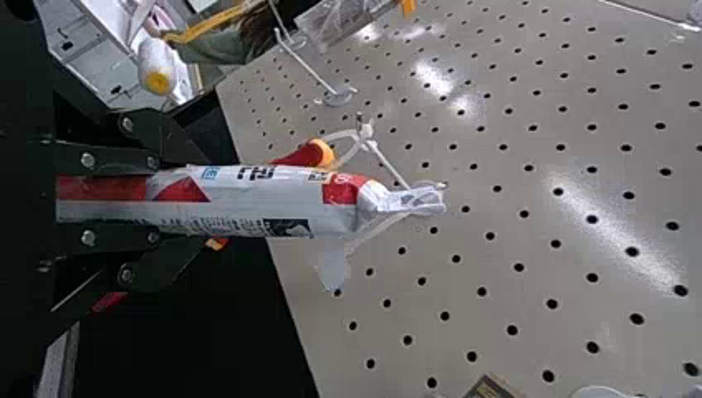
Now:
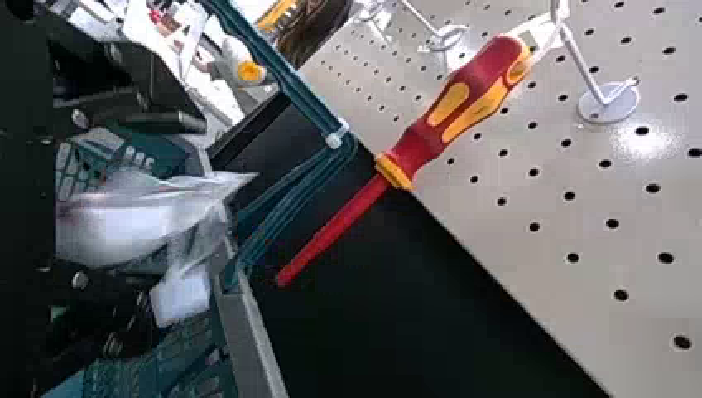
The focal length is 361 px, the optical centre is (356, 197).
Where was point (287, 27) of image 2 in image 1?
[254, 11]
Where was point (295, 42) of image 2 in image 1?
[256, 30]
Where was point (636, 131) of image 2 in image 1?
[431, 228]
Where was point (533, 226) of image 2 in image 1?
[338, 290]
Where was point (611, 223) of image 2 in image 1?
[388, 301]
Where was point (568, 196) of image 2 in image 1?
[370, 271]
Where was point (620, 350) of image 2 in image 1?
out of view
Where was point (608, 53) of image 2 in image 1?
[438, 154]
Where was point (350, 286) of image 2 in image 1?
[192, 310]
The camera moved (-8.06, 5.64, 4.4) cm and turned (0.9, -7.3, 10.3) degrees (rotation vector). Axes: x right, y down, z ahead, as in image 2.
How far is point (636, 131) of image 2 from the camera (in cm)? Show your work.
Match in image 1: (431, 228)
Lens distortion: small
Corrected for the turn = (431, 228) rotated by (-0.9, 7.3, -10.3) degrees = (486, 216)
Shift in x = 486 − 636 = -150 px
Pixels from centre = 486 − 356 = 130 px
Depth = (focal length × move right − pixels from centre × move ahead) ÷ shift = (361 × (-8.06) − 130 × 4.4) ÷ (-150) = (-2909.66 − 572) ÷ (-150) = -3481.66 ÷ (-150) = 23.2 cm
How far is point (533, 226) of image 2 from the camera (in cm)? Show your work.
Match in image 1: (338, 290)
Lens distortion: small
Corrected for the turn = (338, 290) rotated by (-0.9, 7.3, -10.3) degrees = (401, 294)
Shift in x = 401 − 533 = -132 px
Pixels from centre = 401 − 356 = 45 px
Depth = (focal length × move right − pixels from centre × move ahead) ÷ shift = (361 × (-8.06) − 45 × 4.4) ÷ (-132) = (-2909.66 − 198) ÷ (-132) = -3107.66 ÷ (-132) = 23.5 cm
